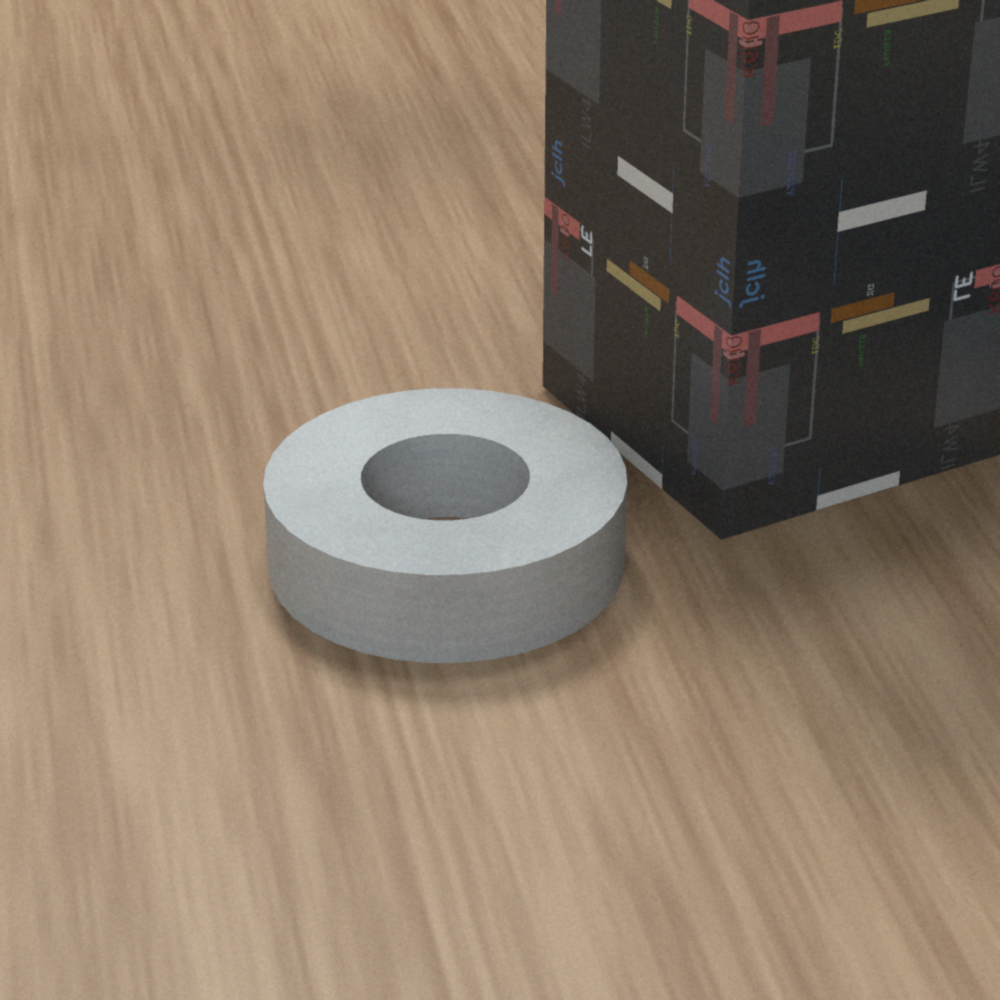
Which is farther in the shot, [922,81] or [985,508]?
[985,508]

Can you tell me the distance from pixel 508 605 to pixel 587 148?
101 millimetres

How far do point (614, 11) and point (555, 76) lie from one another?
0.030m

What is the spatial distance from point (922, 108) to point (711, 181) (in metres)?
0.042

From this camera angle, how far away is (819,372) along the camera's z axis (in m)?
0.483

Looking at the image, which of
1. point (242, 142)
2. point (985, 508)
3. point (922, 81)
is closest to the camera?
point (922, 81)

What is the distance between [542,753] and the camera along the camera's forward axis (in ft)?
1.422

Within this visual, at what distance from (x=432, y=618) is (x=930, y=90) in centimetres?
13.3

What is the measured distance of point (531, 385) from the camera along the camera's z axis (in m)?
0.545

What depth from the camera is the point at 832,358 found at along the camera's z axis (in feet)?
1.584

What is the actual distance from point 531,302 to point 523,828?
0.191 metres

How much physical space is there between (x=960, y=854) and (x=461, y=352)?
7.58 inches

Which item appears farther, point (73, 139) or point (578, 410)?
point (73, 139)

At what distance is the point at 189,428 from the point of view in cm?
52.9

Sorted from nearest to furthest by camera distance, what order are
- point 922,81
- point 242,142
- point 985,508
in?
point 922,81, point 985,508, point 242,142

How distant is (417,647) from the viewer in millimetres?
455

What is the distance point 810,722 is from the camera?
441 mm

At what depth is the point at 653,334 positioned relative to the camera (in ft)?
1.620

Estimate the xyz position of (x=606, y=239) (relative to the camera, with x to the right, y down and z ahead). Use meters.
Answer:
(0.021, -0.052, 0.501)

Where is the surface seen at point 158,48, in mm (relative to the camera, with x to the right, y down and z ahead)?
(-97, -128, 714)

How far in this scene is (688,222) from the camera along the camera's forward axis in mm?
471

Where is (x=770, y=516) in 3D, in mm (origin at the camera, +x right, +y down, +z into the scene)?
(53, 3, 494)
